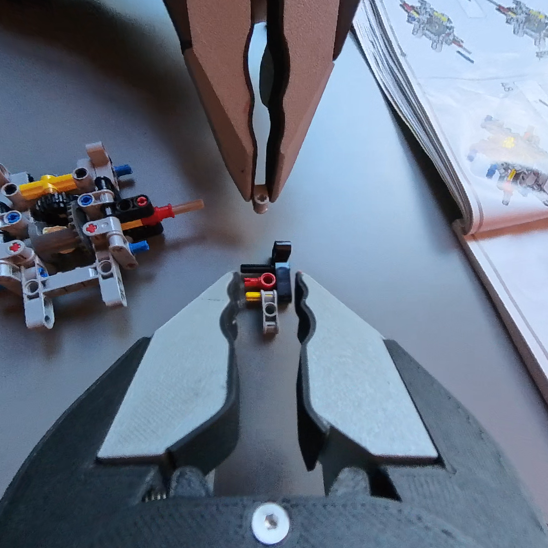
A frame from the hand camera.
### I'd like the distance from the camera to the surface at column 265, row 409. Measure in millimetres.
Close to 143 millimetres.

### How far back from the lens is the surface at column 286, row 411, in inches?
The depth is 5.6 inches.

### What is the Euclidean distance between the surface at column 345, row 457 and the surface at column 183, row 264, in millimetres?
Looks like 131 millimetres.

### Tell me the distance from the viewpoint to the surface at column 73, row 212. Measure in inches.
5.7 inches, roughly.

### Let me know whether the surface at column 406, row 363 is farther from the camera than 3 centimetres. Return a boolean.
true

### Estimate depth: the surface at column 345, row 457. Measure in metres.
Estimated at 0.063 metres.

